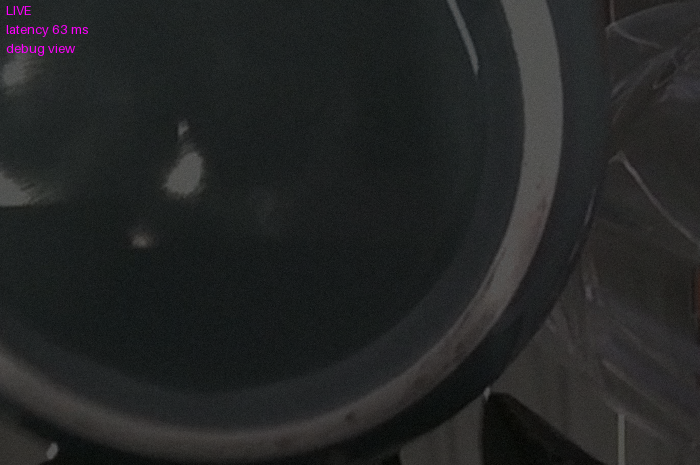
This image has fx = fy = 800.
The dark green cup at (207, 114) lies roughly 0.082m from the fingertips.
